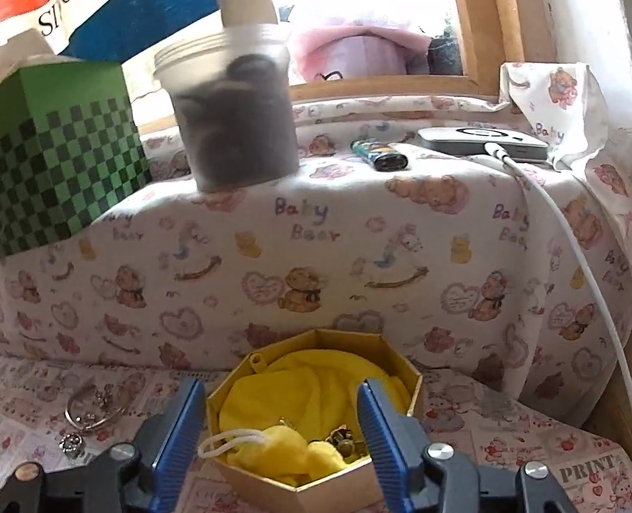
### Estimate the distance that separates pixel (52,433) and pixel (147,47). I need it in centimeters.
33.9cm

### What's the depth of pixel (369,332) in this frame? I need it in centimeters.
23.6cm

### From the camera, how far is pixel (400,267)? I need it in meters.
0.202m

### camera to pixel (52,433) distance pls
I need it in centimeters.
19.5cm

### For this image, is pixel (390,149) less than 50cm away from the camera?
yes

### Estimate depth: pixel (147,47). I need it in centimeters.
22.5cm

